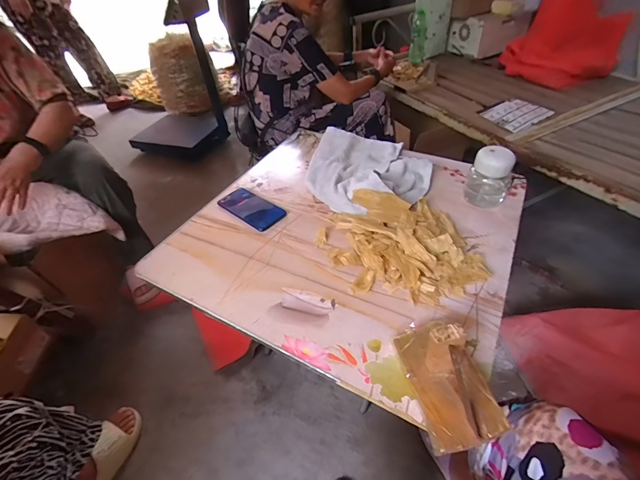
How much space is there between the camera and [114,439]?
77.7 centimetres

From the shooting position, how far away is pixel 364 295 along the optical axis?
20.57 inches

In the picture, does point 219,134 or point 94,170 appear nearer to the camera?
point 94,170

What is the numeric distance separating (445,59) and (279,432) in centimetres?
150.4

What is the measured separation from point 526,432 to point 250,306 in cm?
40.7

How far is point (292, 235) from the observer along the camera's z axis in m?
0.63

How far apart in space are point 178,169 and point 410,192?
1414 mm

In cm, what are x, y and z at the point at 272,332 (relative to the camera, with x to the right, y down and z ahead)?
(-7.1, 13.8, 48.8)

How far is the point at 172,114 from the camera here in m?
2.05

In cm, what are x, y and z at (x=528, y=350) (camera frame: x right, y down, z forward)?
(45.5, 24.1, 71.5)

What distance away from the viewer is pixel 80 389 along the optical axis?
894mm

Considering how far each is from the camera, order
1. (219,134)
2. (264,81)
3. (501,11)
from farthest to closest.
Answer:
(219,134) > (501,11) > (264,81)

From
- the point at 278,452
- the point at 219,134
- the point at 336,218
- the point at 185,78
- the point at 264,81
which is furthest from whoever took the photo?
the point at 185,78

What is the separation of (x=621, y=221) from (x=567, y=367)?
58.4cm

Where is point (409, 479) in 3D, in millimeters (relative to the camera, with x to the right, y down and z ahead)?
(199, 533, 729)

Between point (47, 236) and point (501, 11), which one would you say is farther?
point (501, 11)

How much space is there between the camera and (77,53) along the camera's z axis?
1947 mm

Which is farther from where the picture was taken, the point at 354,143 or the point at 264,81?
the point at 264,81

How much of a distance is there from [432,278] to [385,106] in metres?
0.80

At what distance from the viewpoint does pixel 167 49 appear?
1.81 metres

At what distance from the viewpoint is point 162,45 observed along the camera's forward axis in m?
1.79

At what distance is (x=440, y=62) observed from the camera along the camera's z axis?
1375 mm

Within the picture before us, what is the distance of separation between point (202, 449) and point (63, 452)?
11.92 inches
